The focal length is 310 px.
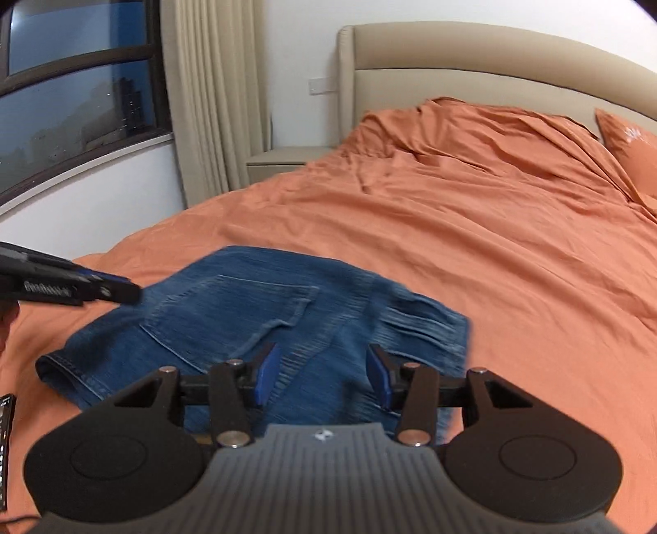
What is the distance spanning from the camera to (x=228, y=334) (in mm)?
234

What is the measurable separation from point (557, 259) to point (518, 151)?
551 millimetres

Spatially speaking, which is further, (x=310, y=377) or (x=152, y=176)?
(x=152, y=176)

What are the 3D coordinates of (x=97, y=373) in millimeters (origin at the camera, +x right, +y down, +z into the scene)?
(-188, 78, 190)

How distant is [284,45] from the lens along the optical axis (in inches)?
52.47

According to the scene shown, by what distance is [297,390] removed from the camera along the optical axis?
0.175 metres

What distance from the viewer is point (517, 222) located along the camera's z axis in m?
0.442

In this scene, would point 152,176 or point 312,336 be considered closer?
point 312,336

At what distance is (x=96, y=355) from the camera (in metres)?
0.205

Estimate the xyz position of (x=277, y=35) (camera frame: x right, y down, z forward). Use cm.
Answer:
(-28.0, -136.0, 130.7)

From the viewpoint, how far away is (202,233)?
451mm

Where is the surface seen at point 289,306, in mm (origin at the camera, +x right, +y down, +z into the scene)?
(-32, 24, 257)

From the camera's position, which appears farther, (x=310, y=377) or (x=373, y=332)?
(x=373, y=332)

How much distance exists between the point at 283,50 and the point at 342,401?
180.4 centimetres

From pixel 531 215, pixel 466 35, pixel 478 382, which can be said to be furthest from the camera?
pixel 466 35

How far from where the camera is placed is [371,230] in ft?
1.374

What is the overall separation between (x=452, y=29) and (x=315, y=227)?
3.943 feet

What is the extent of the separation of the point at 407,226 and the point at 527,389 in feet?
0.965

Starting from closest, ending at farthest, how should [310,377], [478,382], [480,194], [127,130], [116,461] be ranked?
[116,461], [478,382], [310,377], [480,194], [127,130]

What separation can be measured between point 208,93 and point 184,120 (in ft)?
0.582

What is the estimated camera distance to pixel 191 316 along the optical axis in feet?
0.844

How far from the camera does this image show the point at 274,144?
1708 mm

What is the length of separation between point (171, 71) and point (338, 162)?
2.875 ft
